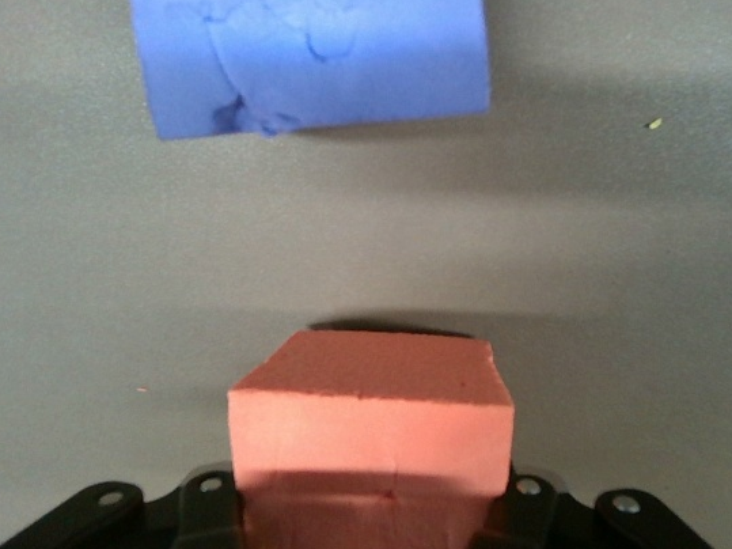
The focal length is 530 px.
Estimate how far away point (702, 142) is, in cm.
14.7
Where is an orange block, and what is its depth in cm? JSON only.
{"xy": [372, 436], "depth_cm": 11.1}
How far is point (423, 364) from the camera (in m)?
0.13
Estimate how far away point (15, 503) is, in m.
0.19
